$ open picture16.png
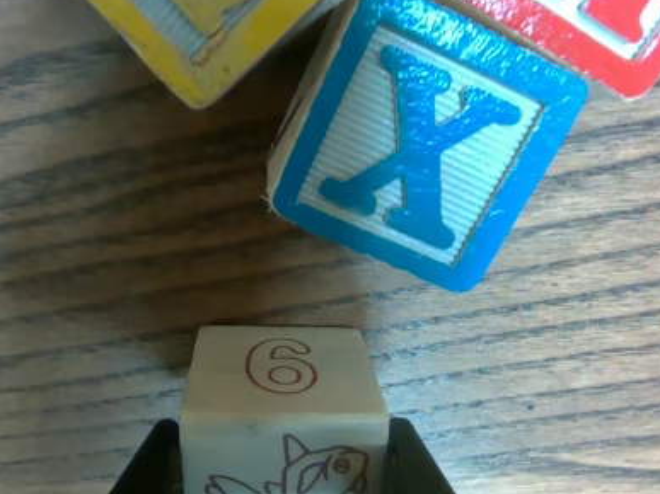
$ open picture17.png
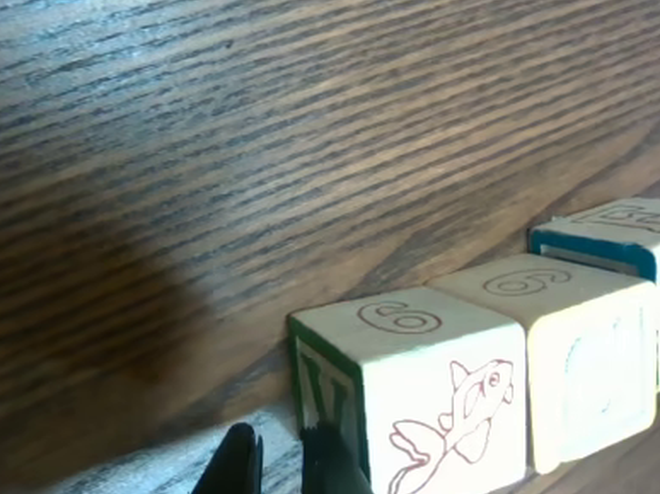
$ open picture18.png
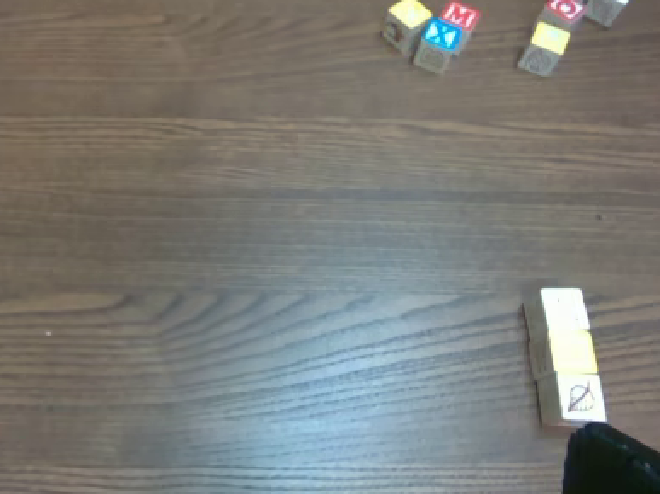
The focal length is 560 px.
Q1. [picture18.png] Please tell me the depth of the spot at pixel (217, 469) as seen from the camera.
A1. Approximately 35.0 cm.

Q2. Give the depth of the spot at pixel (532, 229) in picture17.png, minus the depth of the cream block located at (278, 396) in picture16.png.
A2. 4.5 cm.

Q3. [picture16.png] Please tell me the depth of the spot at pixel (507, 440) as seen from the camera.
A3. Approximately 12.0 cm.

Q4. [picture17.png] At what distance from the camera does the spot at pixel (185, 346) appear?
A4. Approximately 9.9 cm.

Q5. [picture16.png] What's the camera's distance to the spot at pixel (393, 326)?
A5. Approximately 10.9 cm.

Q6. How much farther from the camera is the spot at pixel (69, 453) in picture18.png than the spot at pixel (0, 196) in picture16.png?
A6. 24.5 cm.

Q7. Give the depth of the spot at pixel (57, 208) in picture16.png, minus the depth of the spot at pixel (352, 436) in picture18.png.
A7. -27.7 cm.

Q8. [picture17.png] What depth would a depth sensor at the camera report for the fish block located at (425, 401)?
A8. Approximately 8.6 cm.

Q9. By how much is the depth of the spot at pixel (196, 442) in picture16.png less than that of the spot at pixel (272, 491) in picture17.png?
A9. 3.4 cm.

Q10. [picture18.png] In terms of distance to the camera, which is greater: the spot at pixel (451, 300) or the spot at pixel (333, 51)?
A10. The spot at pixel (333, 51).

